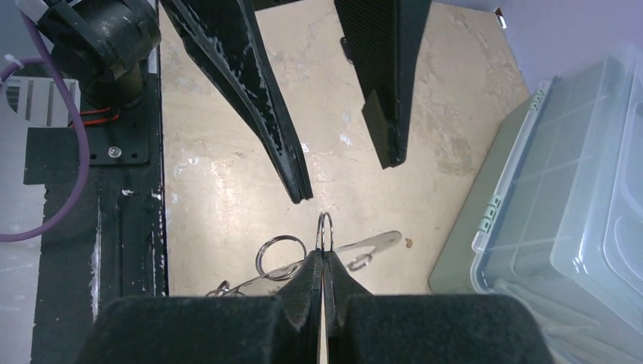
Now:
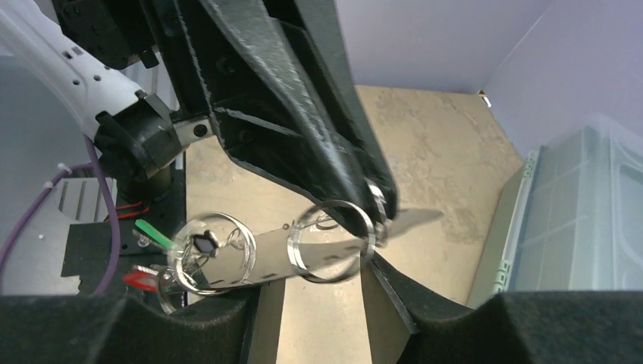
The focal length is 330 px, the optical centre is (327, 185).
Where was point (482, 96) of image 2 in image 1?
[498, 16]
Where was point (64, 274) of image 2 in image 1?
[26, 182]
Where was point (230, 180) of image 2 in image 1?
[211, 90]
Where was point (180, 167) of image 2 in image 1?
[153, 70]
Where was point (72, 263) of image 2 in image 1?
[35, 170]
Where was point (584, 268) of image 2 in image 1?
[578, 208]
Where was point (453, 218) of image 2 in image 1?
[448, 148]
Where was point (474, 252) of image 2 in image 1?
[464, 184]
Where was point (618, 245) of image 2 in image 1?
[618, 188]
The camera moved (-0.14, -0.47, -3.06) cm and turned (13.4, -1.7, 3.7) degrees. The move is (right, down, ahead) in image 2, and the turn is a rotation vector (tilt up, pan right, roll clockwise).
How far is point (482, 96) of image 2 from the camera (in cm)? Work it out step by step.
Same point in image 1: (498, 16)
Lens distortion: small
Without the rotation = (498, 16) rotated by (-13.4, 1.7, -3.7) degrees = (487, 93)
Shift in x = 487 - 482 = 5 px, too small to triangulate
Estimated depth ≈ 87.7 cm
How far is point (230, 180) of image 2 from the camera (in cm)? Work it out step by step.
Same point in image 1: (211, 90)
Lens distortion: small
Without the rotation = (211, 90) rotated by (-13.4, 1.7, -3.7) degrees = (223, 177)
Shift in x = 223 - 230 = -7 px, too small to triangulate
Estimated depth ≈ 50.5 cm
